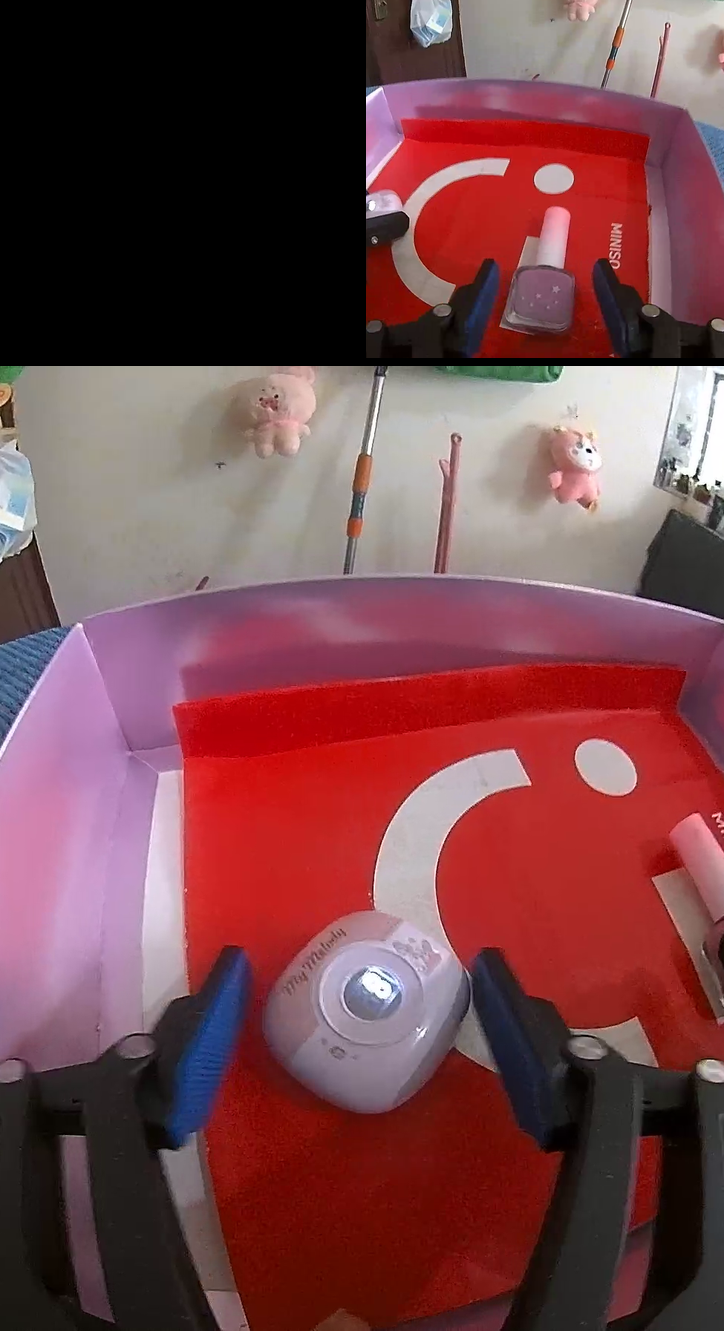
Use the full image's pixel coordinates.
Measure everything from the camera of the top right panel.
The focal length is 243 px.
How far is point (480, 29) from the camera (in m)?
1.05
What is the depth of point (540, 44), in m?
1.06
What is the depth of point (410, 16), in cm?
57.9
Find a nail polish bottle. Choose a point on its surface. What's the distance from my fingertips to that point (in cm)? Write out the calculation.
Where the fingertips would meet: at (547, 270), depth ≈ 12.9 cm
Nail polish bottle: at (543, 296), depth ≈ 11.7 cm
Ahead = object depth - fingertip depth = 11.7 - 12.9 = -1.2 cm
Right of the fingertips ≈ -0.2 cm
Down from the fingertips ≈ 1.1 cm
Distance = √(ahead² + right² + down²) = √((-1.2)² + (-0.2)² + 1.1²) = 1.6 cm
